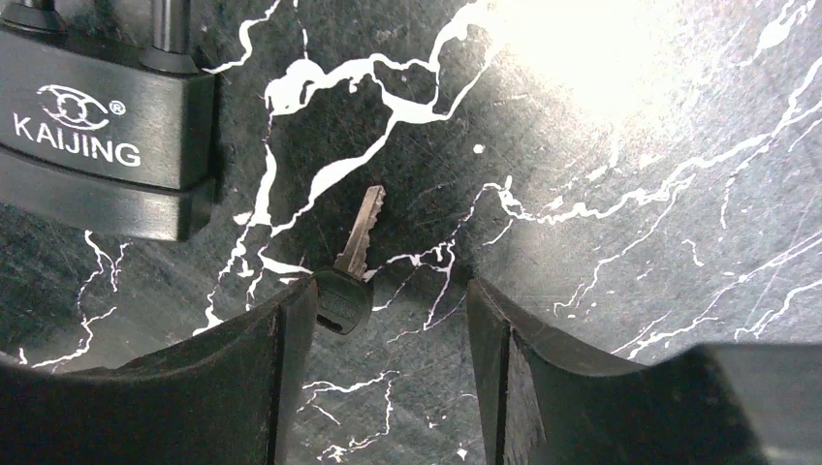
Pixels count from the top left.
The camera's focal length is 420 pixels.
Suppose the gripper picks items starting from the bottom of the frame and working up. Which of the black padlock near x=107, y=102 or the small key near x=346, y=293 does it pick first?
the small key
If the black padlock near x=107, y=102 and the small key near x=346, y=293 traded places in a tray, with the black padlock near x=107, y=102 moving to where the small key near x=346, y=293 is, which way in the image would the black padlock near x=107, y=102 move, right or left?
right
If the gripper's shell got scuffed by the black padlock near x=107, y=102, which side, left or right in the camera's view, would the scuff least likely be on?
right
